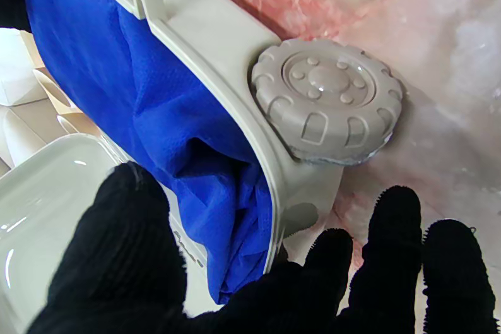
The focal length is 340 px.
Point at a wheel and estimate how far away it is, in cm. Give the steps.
Pixel: (326, 100)
Opposite edges: (255, 94), (401, 110)
Size in pixels = √((401 - 255)² + (110 - 94)²) = 147 px
Physical size ≈ 5.2 cm
Distance = focal length · physical size / size in pixels = 340 · 5.2 / 147 = 12.0 cm
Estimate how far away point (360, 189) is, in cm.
18.5
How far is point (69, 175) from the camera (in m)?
0.360
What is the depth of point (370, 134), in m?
0.116
